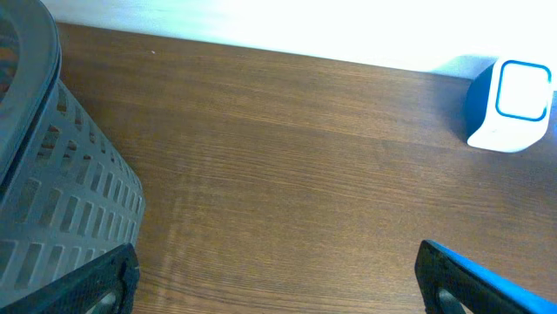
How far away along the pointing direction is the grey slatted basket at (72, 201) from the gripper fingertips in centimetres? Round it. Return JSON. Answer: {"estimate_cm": 11}
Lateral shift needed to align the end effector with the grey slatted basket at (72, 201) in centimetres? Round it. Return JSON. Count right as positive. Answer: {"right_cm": -16}
